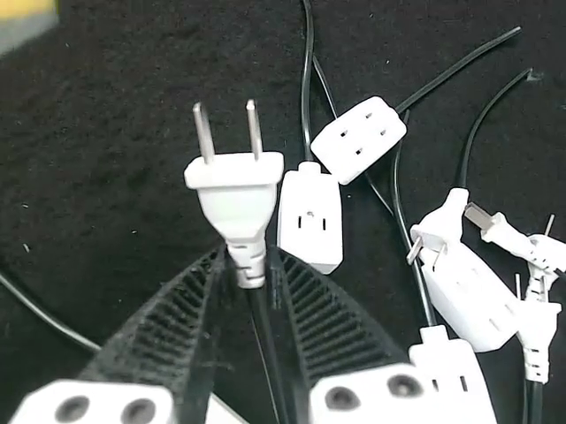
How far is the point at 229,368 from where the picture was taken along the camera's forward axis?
0.184 metres

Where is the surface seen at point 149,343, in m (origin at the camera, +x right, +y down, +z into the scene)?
(-0.028, 0.029, 0.086)

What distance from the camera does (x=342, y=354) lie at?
8.5cm

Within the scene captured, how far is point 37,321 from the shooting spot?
0.179m

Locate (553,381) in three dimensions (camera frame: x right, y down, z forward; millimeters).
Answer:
(142, 90, 207)

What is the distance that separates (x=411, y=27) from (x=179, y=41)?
0.153 m

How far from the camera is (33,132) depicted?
0.206m

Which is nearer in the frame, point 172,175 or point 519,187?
point 172,175

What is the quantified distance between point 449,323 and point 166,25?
0.228 meters

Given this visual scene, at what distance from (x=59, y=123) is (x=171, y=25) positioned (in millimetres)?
87

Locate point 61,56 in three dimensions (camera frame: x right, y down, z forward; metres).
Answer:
(-0.119, -0.082, 0.222)

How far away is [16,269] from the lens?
0.606ft

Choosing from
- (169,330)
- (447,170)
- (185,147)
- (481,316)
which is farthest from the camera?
(447,170)

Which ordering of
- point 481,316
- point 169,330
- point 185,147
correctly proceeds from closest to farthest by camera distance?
1. point 169,330
2. point 481,316
3. point 185,147

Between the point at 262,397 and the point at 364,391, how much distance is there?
12.6 centimetres

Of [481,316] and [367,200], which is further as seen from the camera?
[367,200]

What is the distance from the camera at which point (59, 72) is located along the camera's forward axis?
218 millimetres

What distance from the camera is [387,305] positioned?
0.675 ft

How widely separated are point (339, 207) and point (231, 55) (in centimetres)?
11.5

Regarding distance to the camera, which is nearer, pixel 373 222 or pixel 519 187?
pixel 373 222

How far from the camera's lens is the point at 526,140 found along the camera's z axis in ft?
0.835

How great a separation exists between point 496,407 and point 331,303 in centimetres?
15.5

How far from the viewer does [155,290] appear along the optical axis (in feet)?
0.625
